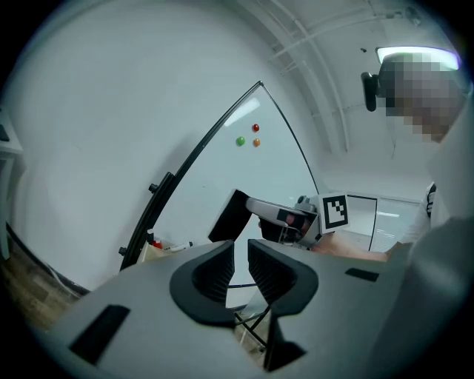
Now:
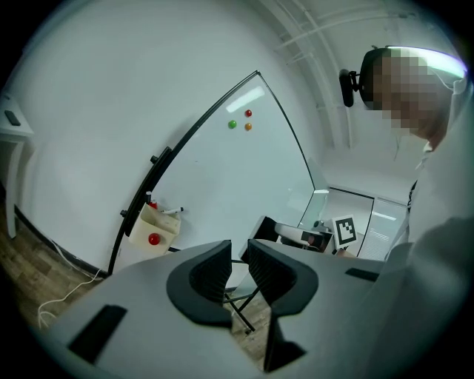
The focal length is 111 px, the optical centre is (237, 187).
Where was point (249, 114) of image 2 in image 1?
[256, 128]
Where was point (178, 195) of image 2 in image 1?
[184, 227]
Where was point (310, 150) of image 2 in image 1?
[309, 158]
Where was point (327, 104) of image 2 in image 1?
[322, 110]
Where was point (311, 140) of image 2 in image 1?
[309, 147]
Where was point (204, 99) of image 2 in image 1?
[208, 113]
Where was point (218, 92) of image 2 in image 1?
[222, 106]
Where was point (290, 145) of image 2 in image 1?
[296, 157]
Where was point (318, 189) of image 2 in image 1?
hidden
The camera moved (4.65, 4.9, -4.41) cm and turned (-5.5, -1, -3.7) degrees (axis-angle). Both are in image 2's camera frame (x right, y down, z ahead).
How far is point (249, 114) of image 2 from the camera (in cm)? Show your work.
Match in image 1: (256, 128)
Lens distortion: too large to triangulate
Depth by eye ≈ 42.7 cm
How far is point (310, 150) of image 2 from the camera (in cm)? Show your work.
Match in image 1: (309, 158)
Lens distortion: too large to triangulate
Depth by eye ≈ 153.2 cm
